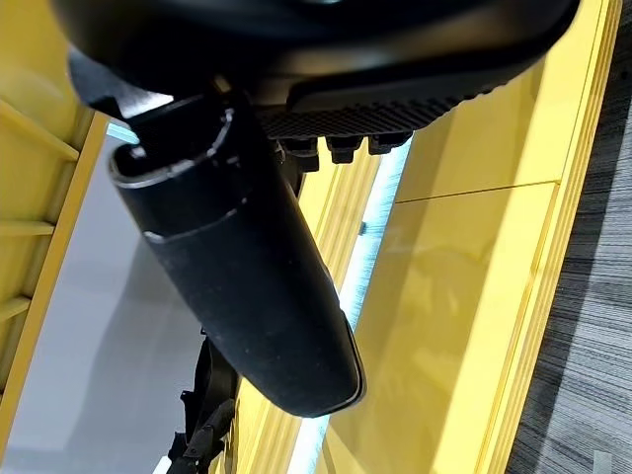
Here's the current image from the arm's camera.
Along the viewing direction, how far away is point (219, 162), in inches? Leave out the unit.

1.9

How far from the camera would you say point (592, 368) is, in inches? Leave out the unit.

19.6

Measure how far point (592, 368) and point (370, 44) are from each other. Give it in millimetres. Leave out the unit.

687

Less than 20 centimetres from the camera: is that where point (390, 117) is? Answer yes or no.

Yes

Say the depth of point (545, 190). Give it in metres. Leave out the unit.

0.444

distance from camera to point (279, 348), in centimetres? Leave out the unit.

6.9

